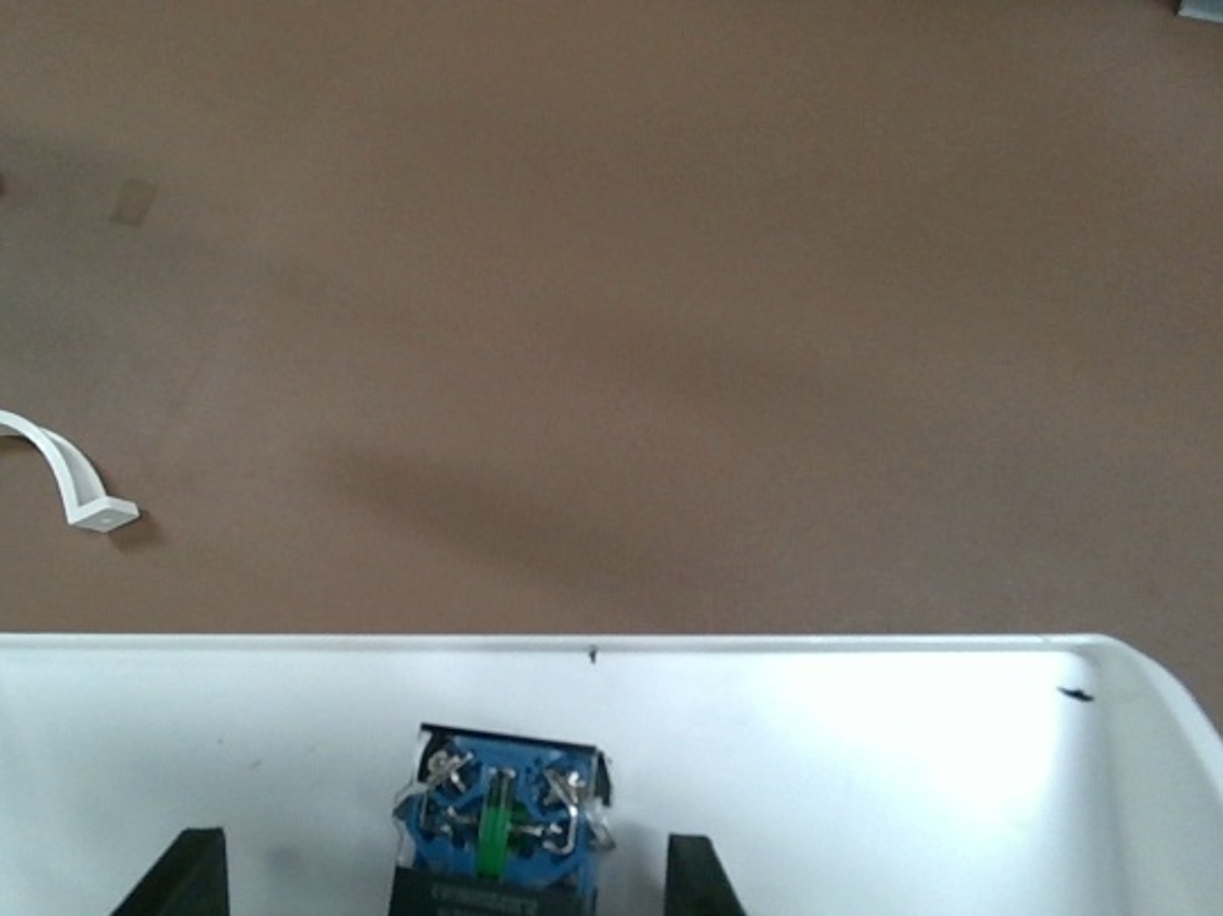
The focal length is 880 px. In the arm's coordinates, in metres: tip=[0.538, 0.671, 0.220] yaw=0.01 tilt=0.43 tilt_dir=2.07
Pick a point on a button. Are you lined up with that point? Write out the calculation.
Button: at (441, 876)
Spot straight below the gripper: (453, 862)
Offset right in the image ≈ 0.001 m
Offset up in the image ≈ -0.002 m
Image right, in the arm's axes = (cos(yaw), sin(yaw)) = (cos(0.01), sin(0.01)) = (1.000, 0.010)
Image up, in the arm's axes = (-sin(yaw), cos(yaw)) = (-0.010, 1.000)
Move = offset right × image right + offset up × image up = 0.001 × (1.000, 0.010) + (-0.002) × (-0.010, 1.000) = (0.001, -0.002) m
New position = tip + move = (0.538, 0.671) + (0.001, -0.002) = (0.539, 0.669) m
Distance to move = √(0.001² + (-0.002)²) = 0.002 m
Lined up (within 0.02 m)? 0.002 < 0.02, so yes
